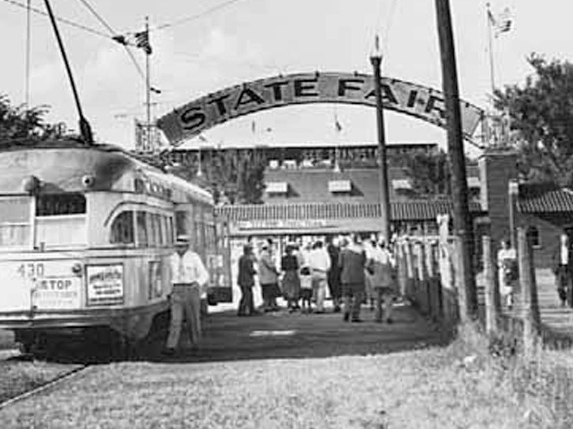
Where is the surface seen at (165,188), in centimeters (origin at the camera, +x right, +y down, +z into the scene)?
(-196, -42, 2044)

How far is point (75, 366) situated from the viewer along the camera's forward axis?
17.3m

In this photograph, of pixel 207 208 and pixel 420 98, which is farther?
pixel 420 98

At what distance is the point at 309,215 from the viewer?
258 feet

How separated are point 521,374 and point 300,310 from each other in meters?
17.5

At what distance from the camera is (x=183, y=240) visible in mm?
20344

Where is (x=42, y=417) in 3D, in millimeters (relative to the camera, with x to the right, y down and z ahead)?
(-2283, 1901, 11776)

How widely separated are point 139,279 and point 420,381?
5.42 meters

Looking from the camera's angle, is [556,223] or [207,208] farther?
[556,223]

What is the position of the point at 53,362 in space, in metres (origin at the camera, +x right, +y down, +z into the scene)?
(-3.34, 2.13, 18.05)

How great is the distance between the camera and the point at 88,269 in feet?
55.6

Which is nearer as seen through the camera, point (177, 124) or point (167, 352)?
point (167, 352)

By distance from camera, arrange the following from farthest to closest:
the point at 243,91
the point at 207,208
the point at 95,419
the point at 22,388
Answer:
1. the point at 243,91
2. the point at 207,208
3. the point at 22,388
4. the point at 95,419

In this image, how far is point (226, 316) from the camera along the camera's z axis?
28707 millimetres

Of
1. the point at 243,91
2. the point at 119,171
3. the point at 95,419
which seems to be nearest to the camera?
the point at 95,419

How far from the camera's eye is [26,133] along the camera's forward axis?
4601 cm

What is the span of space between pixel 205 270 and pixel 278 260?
1792cm

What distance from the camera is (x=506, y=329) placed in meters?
16.4

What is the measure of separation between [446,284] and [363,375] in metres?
7.42

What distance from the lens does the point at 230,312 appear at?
30.2m

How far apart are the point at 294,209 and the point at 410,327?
2211 inches

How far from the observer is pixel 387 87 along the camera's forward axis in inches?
1721

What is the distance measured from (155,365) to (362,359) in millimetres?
2825
